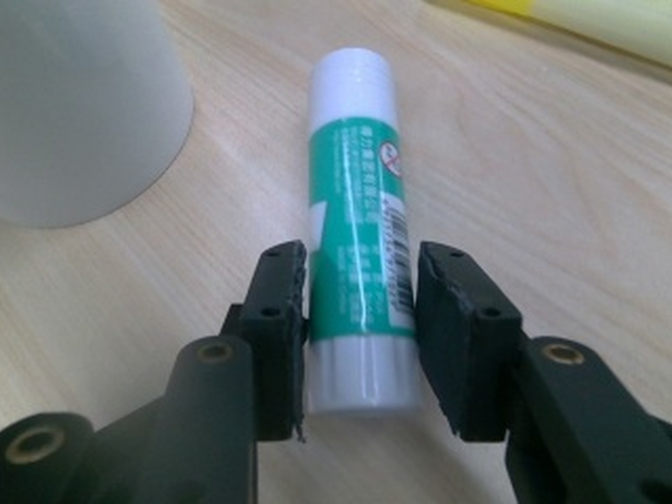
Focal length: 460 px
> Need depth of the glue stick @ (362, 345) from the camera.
86mm
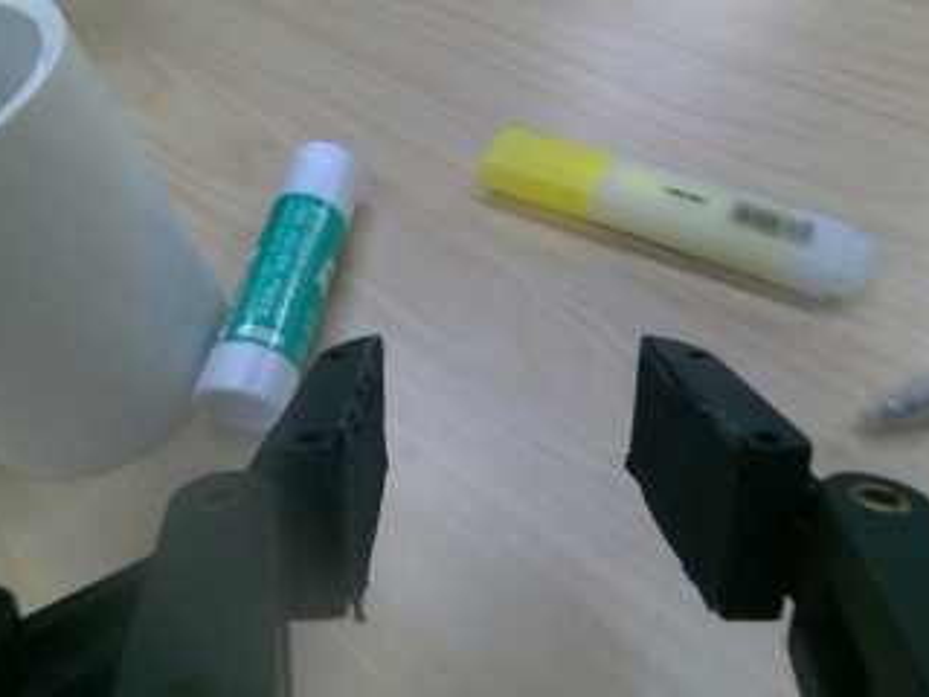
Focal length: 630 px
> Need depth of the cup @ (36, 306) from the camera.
131mm
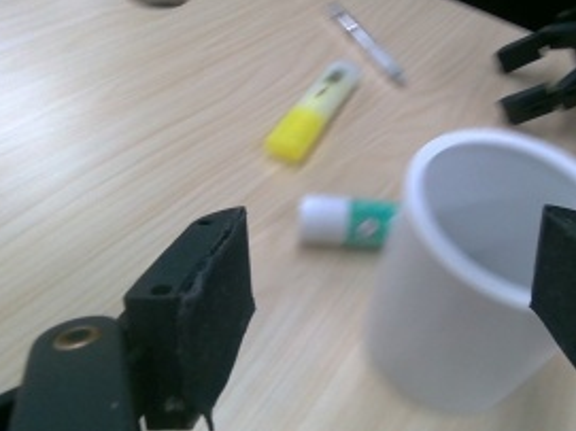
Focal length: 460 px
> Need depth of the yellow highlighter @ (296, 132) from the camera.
300mm
